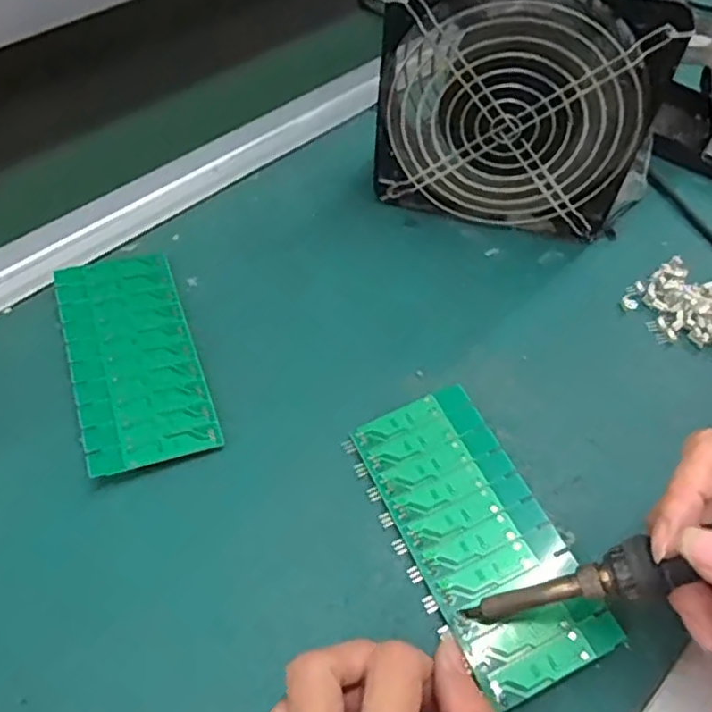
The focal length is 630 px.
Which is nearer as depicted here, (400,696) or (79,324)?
(400,696)

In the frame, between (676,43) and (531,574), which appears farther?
(676,43)

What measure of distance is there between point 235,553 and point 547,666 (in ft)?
0.466

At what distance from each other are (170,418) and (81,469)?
0.047 meters

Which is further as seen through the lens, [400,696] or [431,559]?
[431,559]

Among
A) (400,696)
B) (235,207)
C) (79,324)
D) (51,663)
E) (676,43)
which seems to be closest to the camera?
(400,696)

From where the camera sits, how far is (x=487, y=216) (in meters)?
0.412

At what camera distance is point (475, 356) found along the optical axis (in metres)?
0.356

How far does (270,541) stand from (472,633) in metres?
0.098

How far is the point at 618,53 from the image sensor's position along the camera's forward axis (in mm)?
313

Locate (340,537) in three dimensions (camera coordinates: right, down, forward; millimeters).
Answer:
(-7, 85, 295)

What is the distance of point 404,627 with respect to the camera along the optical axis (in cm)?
27.2

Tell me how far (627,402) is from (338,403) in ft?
0.520

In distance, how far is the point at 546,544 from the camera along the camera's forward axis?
28.3 centimetres

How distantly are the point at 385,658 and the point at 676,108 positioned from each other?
18.45 inches

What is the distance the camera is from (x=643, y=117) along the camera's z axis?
343mm

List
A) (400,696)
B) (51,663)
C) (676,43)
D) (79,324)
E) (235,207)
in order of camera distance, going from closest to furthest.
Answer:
(400,696)
(51,663)
(676,43)
(79,324)
(235,207)

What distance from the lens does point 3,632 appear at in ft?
0.866

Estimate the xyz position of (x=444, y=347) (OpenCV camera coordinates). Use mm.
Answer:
(50, -5, 361)

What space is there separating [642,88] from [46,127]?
599 mm

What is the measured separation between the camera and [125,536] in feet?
0.942

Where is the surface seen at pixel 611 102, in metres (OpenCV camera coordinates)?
(0.135, -0.134, 0.336)

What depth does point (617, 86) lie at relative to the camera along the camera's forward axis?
12.94 inches
